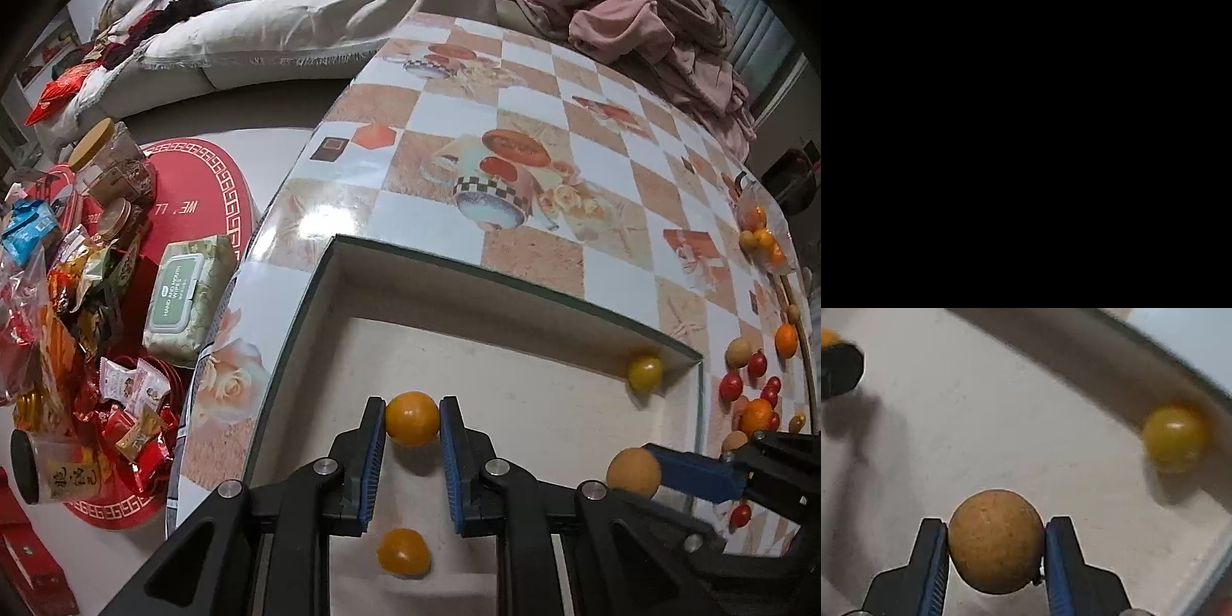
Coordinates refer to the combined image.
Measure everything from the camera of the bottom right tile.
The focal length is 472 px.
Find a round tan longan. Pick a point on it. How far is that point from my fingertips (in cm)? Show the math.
Where the fingertips would meet: at (997, 545), depth ≈ 12.9 cm
Round tan longan: at (995, 541), depth ≈ 10.6 cm
Forward = object depth − fingertip depth = 10.6 − 12.9 = -2.3 cm
Right of the fingertips ≈ -0.1 cm
Down from the fingertips ≈ -0.8 cm
Total distance = √(forward² + right² + down²) = √((-2.3)² + (-0.1)² + (-0.8)²) = 2.4 cm
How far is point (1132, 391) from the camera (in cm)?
15.5
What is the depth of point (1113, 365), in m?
0.15
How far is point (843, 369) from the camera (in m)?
0.16
